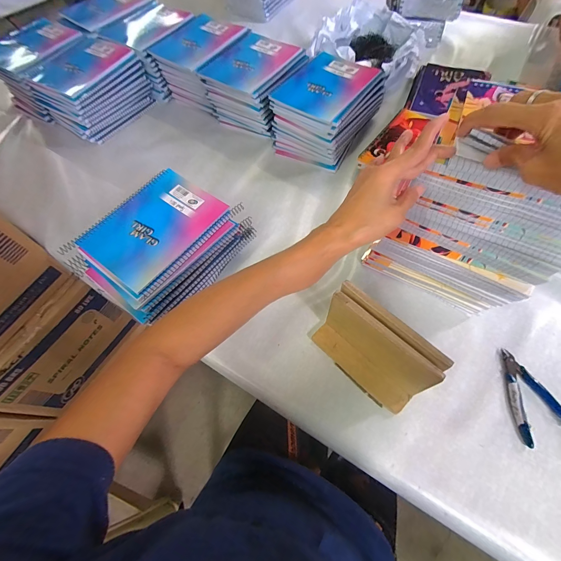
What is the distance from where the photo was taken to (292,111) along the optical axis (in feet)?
1.92

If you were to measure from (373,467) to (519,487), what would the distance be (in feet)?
0.58

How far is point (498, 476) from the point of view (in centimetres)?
37.7

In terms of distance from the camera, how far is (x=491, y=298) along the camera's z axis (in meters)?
0.42

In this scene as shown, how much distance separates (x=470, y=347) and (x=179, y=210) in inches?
20.04

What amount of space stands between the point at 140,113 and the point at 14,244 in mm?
465

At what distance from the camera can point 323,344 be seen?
1.488 feet

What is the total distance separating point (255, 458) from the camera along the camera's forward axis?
0.52 meters

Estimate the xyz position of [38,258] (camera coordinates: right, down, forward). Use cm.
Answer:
(-47.4, -4.4, 57.8)

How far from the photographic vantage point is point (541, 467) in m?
0.38

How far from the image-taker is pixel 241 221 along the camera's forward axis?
0.49m

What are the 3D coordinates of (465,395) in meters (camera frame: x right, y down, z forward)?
(0.263, 0.163, 0.420)

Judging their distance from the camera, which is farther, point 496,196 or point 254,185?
point 254,185

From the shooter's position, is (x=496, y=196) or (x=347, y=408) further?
(x=347, y=408)

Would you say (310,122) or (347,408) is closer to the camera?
(347,408)

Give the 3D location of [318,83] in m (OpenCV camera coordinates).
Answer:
(0.080, -0.416, 0.623)

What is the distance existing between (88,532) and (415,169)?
403mm

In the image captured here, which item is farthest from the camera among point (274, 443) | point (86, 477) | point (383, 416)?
point (274, 443)

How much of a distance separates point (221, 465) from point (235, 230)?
1.405 ft

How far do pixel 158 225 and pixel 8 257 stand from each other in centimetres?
30.1

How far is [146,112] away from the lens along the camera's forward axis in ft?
2.56

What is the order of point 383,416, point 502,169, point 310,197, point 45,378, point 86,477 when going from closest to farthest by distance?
point 86,477 → point 502,169 → point 383,416 → point 310,197 → point 45,378

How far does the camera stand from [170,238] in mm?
460
